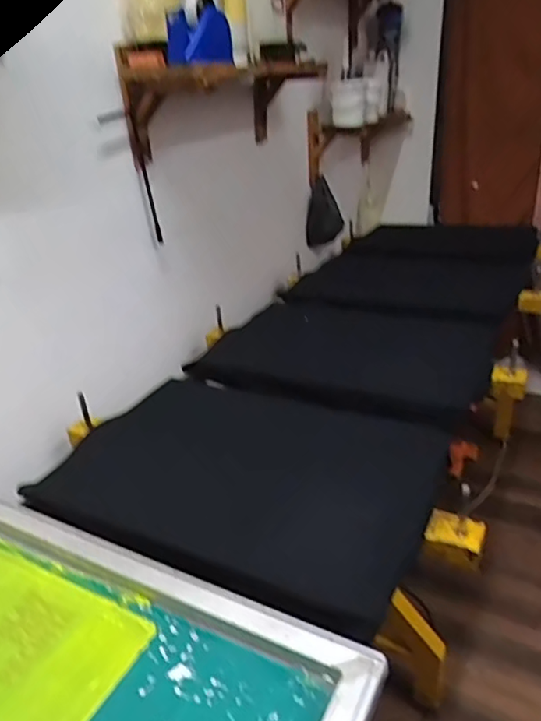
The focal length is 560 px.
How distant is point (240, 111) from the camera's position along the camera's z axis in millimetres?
1586

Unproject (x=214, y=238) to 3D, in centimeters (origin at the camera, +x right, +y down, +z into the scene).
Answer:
(-16.5, -36.1, 164.3)

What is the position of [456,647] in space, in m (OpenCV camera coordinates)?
(0.512, 0.792, 1.531)

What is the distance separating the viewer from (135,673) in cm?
61.7

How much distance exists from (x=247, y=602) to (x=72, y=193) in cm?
90.4

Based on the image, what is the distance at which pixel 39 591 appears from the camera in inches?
28.74

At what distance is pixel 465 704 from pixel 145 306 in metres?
1.268

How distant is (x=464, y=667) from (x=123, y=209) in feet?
4.786

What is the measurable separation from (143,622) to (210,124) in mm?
1307

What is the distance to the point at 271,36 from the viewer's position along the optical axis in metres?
1.479

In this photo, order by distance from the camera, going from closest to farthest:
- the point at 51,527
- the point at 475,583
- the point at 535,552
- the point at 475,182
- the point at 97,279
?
the point at 51,527 → the point at 97,279 → the point at 475,583 → the point at 535,552 → the point at 475,182

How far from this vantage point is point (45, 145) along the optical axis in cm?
110.1

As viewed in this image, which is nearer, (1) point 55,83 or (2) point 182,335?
(1) point 55,83

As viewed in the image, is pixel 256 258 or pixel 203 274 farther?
pixel 256 258

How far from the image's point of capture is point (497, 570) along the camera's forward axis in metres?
1.752

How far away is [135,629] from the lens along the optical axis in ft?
2.183

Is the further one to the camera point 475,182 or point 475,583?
point 475,182

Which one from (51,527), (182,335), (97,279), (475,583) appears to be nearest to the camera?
(51,527)

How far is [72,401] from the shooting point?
1.201 meters

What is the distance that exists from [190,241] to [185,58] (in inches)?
18.37

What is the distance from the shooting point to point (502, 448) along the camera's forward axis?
231.4 cm

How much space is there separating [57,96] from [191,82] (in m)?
0.265

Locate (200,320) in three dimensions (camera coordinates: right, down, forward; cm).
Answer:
(-18.2, -10.5, 144.9)
